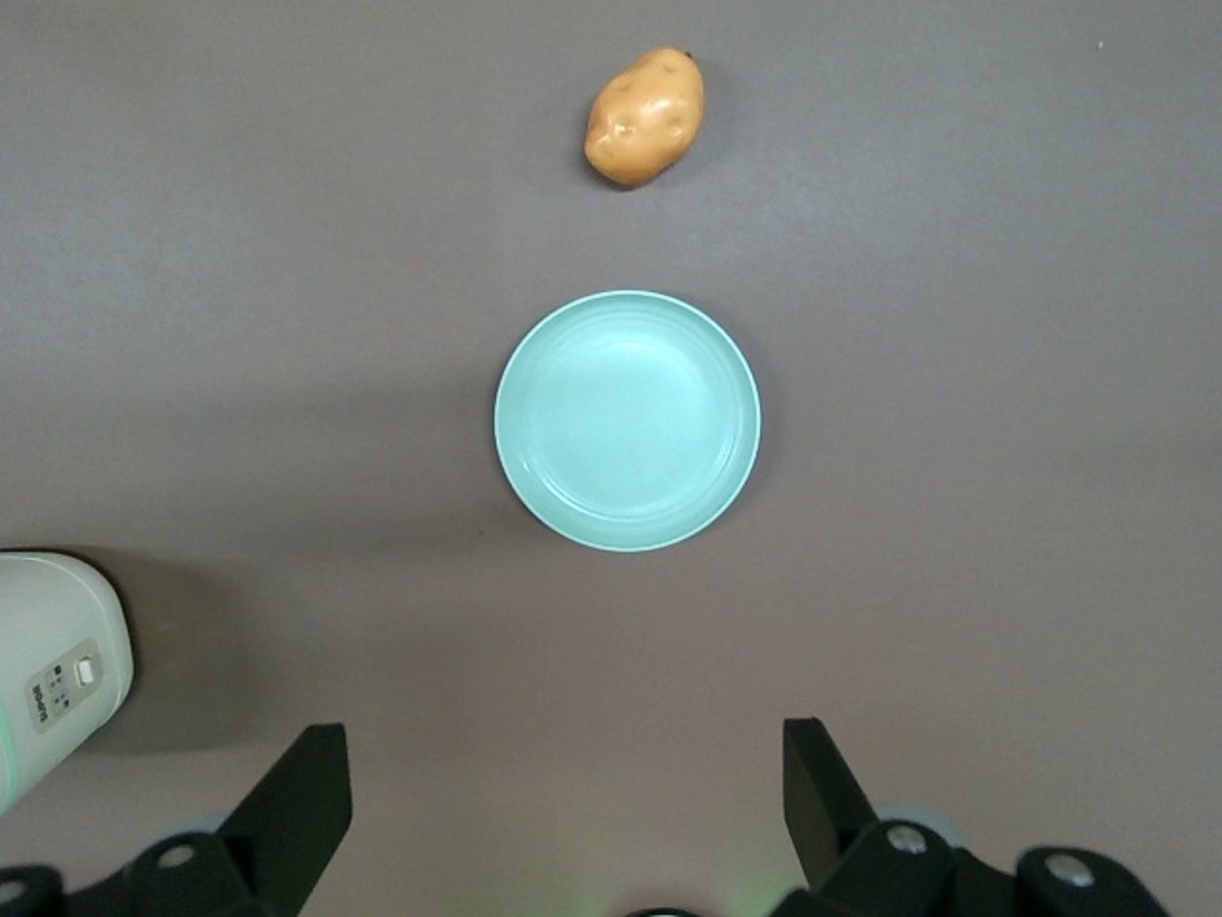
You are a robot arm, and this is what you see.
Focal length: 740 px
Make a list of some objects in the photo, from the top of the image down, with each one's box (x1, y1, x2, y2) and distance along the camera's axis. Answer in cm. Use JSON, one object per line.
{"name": "yellow potato", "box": [584, 48, 705, 185], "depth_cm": 48.0}
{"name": "turquoise plate", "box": [495, 290, 760, 552], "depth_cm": 56.9}

